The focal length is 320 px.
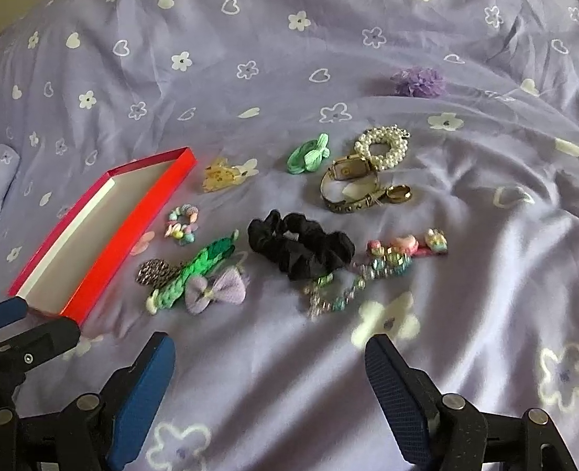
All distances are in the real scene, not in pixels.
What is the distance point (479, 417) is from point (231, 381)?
14.7 cm

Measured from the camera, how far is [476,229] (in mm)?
210

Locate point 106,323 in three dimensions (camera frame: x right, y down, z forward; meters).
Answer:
(-0.169, 0.081, 0.256)

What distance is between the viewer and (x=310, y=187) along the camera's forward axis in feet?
1.027

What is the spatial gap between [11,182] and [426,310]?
100.6cm

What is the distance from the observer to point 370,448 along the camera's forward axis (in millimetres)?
125

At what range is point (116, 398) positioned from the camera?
0.070m

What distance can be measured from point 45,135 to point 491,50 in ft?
3.271

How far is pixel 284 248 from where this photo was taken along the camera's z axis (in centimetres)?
22.4

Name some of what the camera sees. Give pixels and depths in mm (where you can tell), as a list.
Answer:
- pearl bracelet [382, 147]
- sparkly chain [345, 286]
- black scrunchie [301, 249]: 218 mm
- purple pompom [421, 82]: 372 mm
- gold watch [350, 186]: 298 mm
- green hair tie [308, 154]

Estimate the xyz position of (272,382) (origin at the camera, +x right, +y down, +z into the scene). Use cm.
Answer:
(-0.9, 8.4, 17.1)

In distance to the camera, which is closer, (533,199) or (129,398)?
(129,398)

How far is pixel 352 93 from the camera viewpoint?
440 mm

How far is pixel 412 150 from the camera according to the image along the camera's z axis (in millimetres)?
306

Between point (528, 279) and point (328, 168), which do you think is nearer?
point (528, 279)

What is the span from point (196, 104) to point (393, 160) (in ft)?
1.344

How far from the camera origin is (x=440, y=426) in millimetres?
66

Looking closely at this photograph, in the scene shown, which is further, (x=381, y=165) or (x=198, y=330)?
(x=381, y=165)
